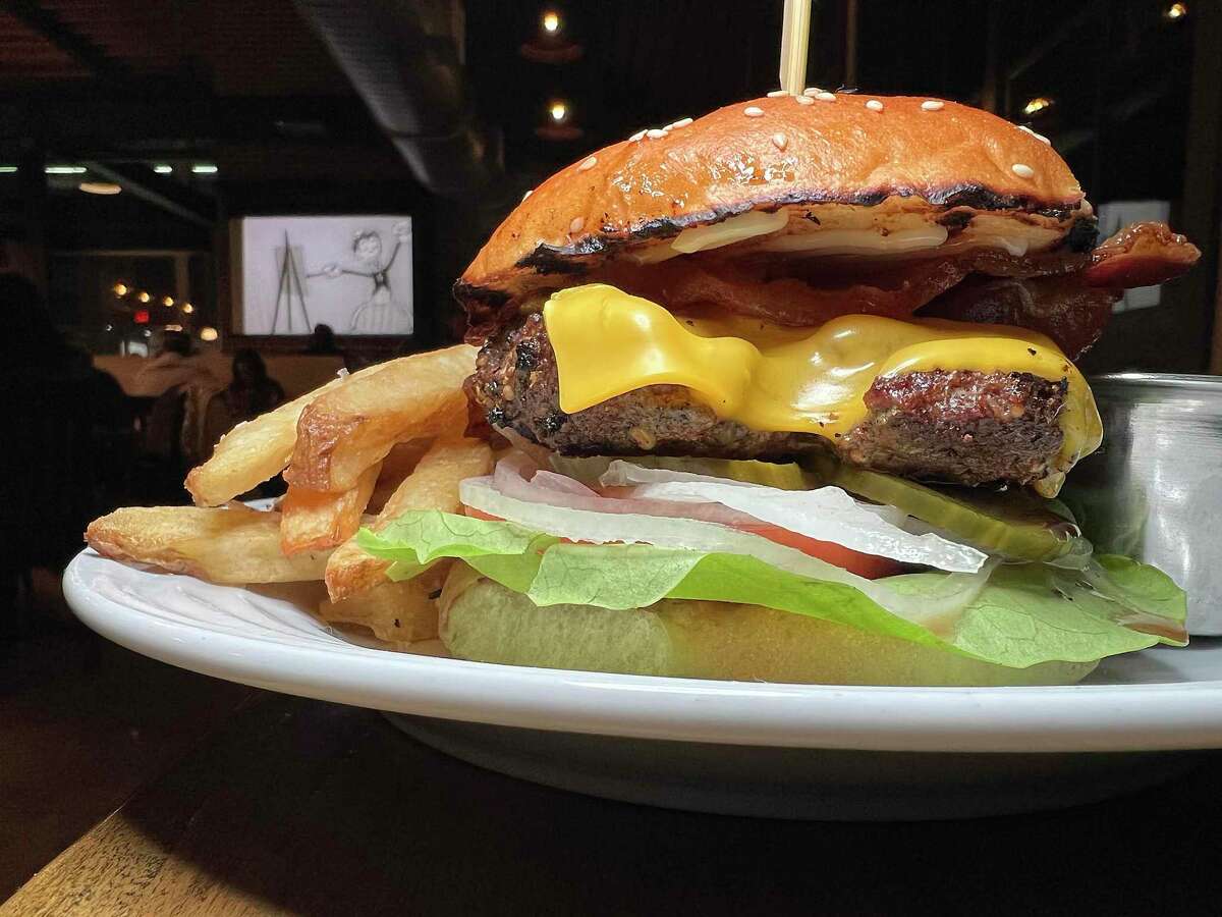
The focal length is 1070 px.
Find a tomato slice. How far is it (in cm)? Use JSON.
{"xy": [793, 539], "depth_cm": 18.8}
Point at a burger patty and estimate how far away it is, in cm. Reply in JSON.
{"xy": [882, 440], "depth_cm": 18.5}
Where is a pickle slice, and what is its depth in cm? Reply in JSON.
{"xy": [966, 513], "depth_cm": 19.1}
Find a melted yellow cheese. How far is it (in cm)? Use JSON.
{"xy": [788, 362], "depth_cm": 19.3}
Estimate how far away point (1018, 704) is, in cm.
13.1
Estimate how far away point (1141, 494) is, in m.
0.23
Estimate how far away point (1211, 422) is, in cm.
22.2
